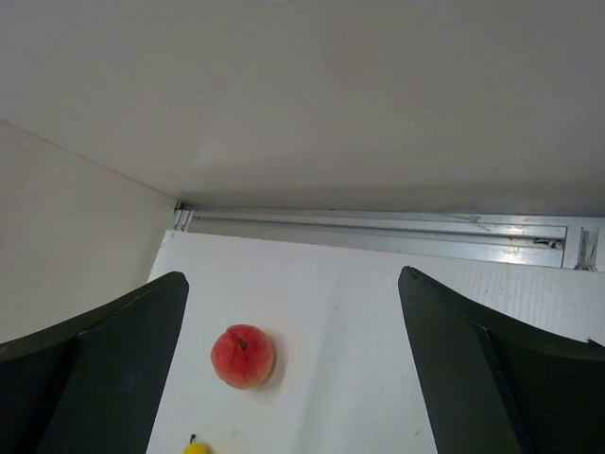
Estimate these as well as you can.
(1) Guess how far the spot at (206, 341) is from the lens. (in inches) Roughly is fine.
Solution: 19 in, roughly.
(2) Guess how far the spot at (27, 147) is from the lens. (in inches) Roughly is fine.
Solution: 22 in, roughly.
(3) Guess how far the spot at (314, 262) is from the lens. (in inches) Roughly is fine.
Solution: 17 in, roughly.
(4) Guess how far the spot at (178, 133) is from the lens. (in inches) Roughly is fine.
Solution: 16 in, roughly.
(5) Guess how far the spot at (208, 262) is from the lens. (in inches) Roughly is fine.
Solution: 22 in, roughly.
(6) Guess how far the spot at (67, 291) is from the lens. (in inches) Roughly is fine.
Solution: 24 in, roughly.
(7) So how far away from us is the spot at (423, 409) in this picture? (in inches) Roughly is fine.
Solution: Somewhere near 11 in.
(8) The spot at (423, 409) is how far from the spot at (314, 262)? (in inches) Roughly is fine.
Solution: The distance is about 7 in.
